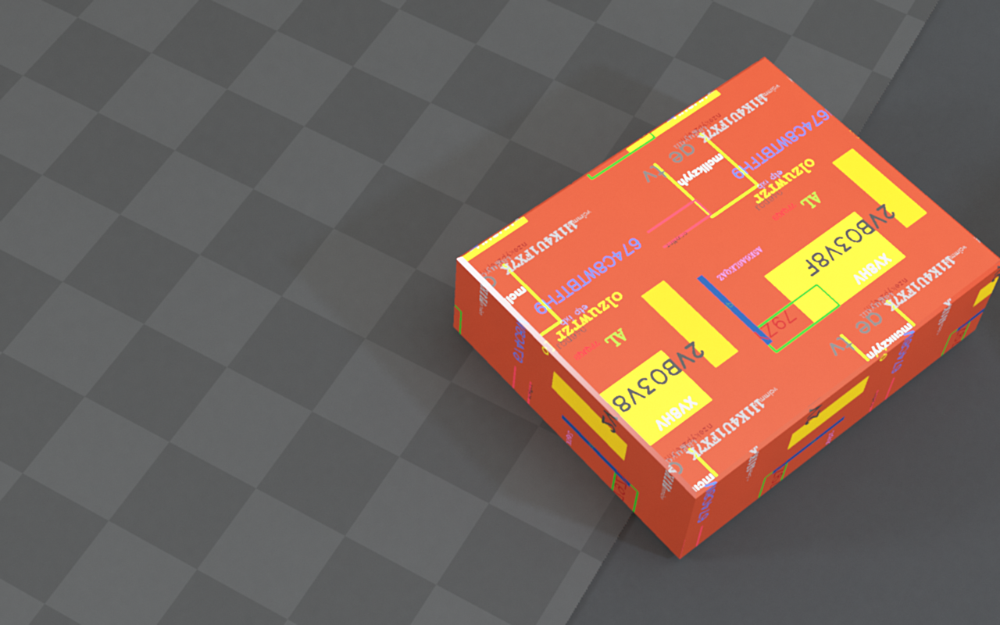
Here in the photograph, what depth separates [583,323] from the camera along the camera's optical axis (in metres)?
0.400

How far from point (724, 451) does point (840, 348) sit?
3.5 cm

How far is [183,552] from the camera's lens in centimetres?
39.8

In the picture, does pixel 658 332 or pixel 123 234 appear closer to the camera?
pixel 658 332

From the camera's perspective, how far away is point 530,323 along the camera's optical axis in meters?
0.400

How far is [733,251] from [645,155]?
0.100 ft

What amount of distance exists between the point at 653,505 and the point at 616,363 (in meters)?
0.029

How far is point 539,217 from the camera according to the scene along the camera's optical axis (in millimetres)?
415

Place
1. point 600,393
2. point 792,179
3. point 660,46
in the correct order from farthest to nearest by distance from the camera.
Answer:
point 660,46 → point 792,179 → point 600,393

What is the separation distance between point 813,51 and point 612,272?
0.105m

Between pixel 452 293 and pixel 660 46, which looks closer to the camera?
pixel 452 293

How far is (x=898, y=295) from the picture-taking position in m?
0.408

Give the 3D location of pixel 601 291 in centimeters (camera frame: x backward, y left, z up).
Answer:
(-40.5, -2.1, 0.4)

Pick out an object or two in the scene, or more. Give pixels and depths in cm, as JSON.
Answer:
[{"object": "box", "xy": [721, 301], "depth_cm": 40.5}]

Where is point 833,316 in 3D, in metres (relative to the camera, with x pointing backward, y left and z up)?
(-0.404, -0.068, -0.001)

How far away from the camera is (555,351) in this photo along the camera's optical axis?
1.300 feet

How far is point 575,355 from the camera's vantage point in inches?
15.58

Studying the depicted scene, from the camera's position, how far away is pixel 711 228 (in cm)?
41.5
